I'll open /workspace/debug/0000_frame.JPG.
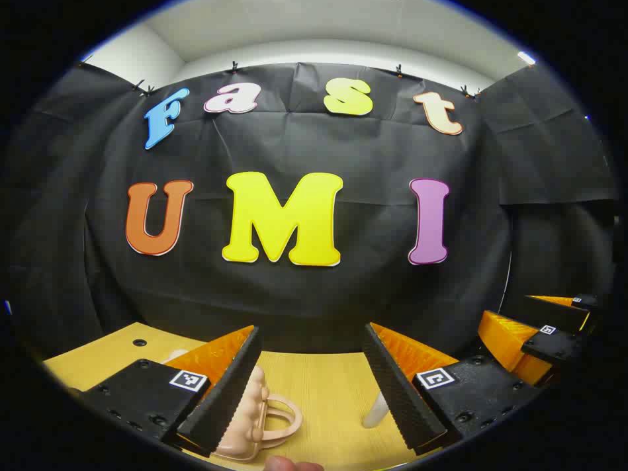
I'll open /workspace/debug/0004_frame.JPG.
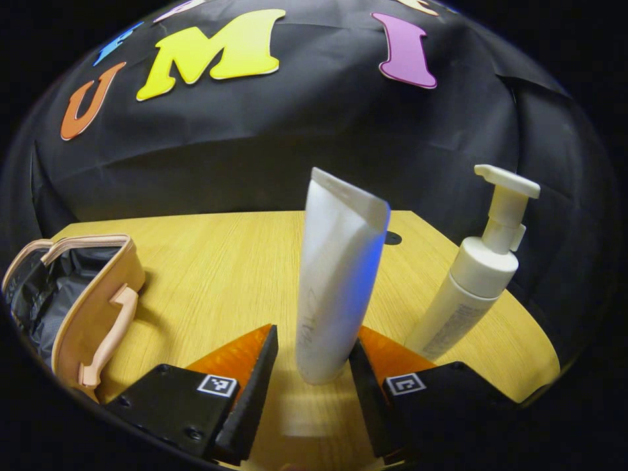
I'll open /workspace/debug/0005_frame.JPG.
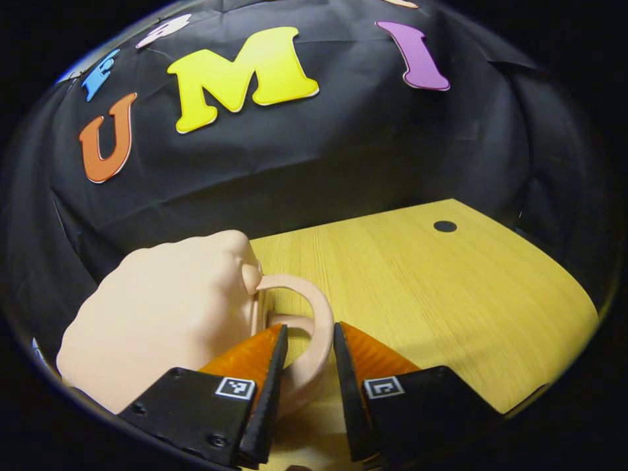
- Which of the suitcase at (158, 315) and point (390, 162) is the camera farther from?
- point (390, 162)
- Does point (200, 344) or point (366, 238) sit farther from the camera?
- point (366, 238)
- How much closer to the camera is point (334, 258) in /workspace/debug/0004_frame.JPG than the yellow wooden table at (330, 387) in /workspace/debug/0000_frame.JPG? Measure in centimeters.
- 26.3 cm
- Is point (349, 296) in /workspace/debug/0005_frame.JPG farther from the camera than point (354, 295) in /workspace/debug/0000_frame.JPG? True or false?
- false
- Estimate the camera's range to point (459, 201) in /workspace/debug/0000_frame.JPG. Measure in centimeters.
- 52.4 cm
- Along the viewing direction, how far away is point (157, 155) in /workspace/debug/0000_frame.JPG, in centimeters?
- 47.4 cm
